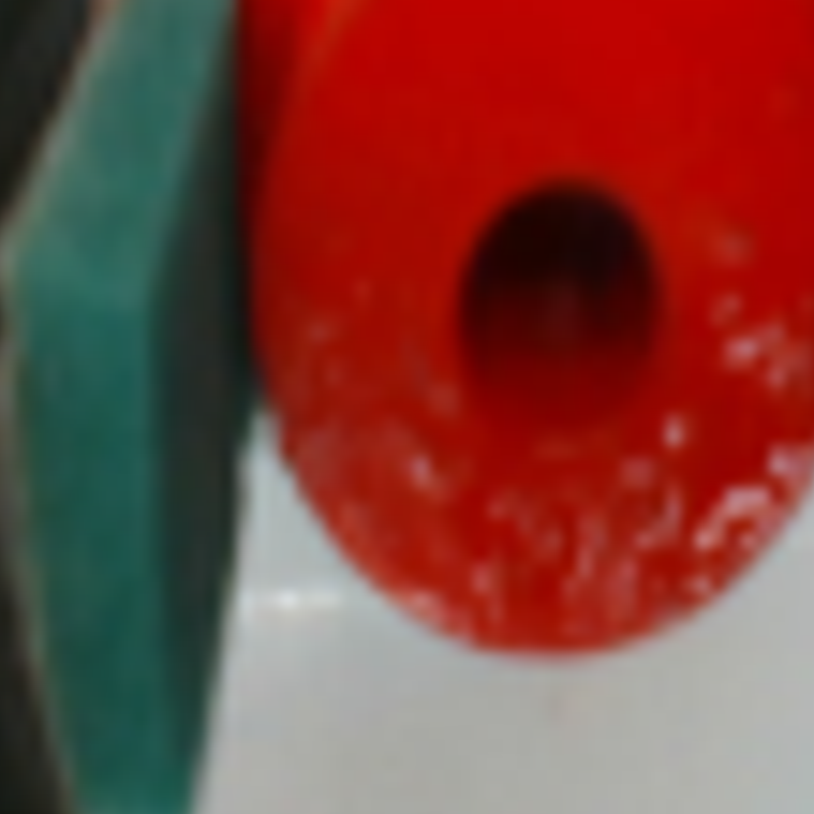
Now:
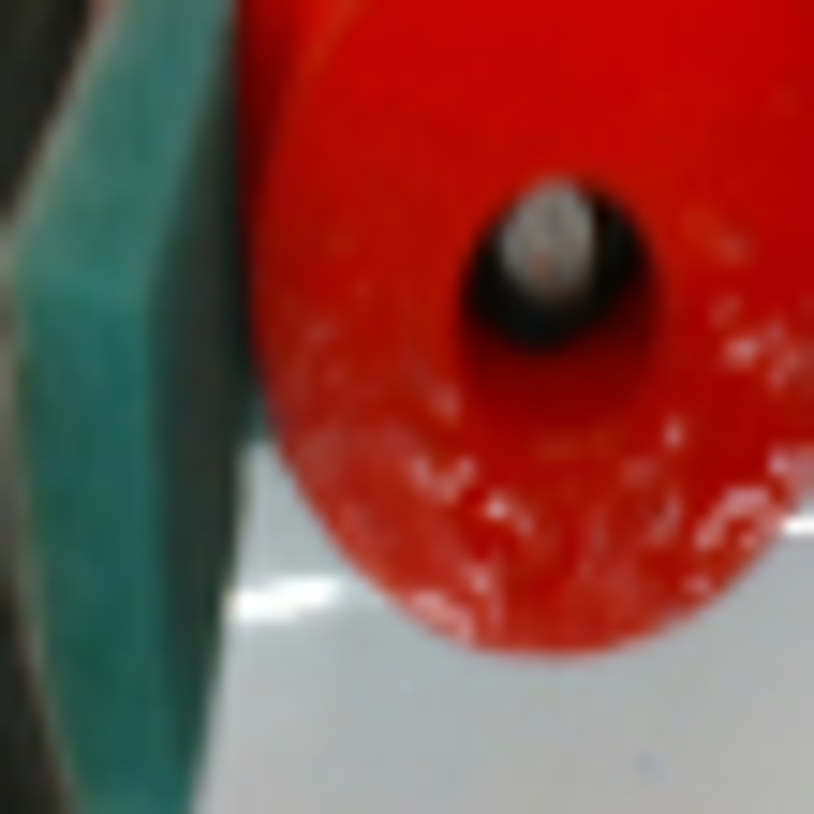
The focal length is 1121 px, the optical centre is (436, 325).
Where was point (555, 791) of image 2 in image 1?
[601, 804]
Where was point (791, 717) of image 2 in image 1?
out of view
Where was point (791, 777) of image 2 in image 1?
out of view
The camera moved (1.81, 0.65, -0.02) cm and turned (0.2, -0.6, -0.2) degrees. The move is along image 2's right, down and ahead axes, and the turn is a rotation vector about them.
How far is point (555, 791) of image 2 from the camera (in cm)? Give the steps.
In image 1: (601, 804)
Lens distortion: too large to triangulate
Estimated depth ≈ 34.2 cm
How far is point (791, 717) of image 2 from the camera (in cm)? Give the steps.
In image 1: out of view, so can't triangulate
Estimated depth ≈ 33.3 cm
